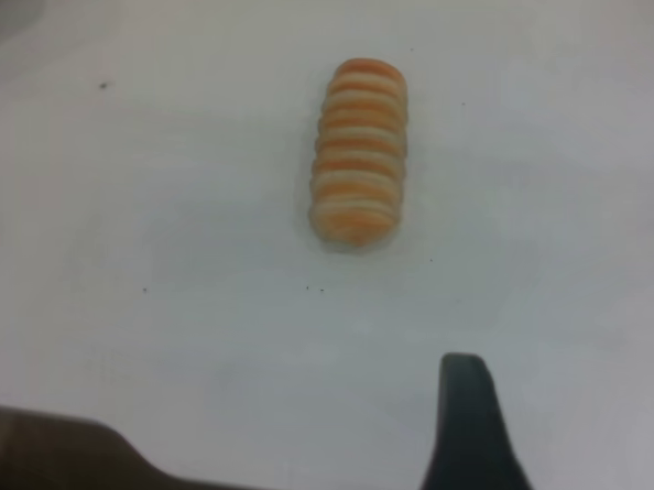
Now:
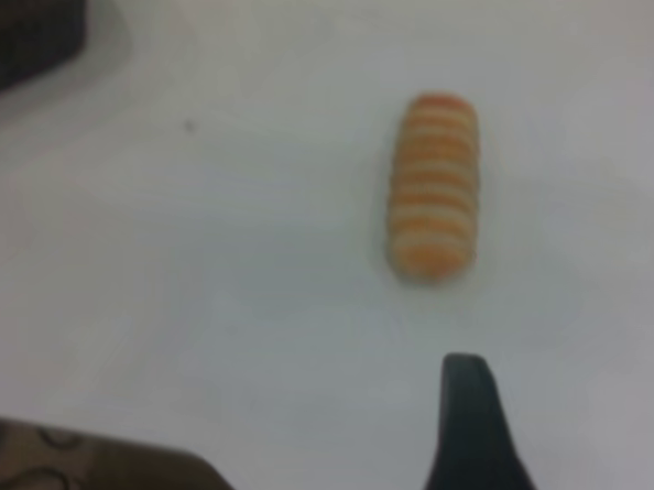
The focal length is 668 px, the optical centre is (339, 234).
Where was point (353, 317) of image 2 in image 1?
[278, 285]
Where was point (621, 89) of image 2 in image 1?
[545, 61]
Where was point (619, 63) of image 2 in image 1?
[543, 34]
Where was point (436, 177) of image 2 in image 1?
[362, 143]
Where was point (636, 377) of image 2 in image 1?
[553, 340]
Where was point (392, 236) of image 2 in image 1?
[317, 202]
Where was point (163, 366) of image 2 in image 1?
[75, 336]
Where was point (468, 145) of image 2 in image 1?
[395, 112]
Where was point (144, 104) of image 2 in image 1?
[56, 60]
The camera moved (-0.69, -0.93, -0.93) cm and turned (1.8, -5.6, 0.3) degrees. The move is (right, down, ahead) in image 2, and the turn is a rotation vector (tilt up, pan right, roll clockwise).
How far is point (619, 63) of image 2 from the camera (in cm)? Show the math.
In image 1: (543, 34)
Lens distortion: small
With the camera's turn undone = (543, 34) rotated by (-1.8, 5.6, -0.3) degrees = (614, 49)
Shift in y = 49 − 63 = -14 px
Pixels from centre = 49 − 234 = -185 px
Depth = (focal length × move down − pixels from centre × move ahead) ÷ shift = (668 × (-0.93) − (-185) × (-0.93)) ÷ (-14) = (-621.24 − 172.05) ÷ (-14) = -793.29 ÷ (-14) = 56.7 cm
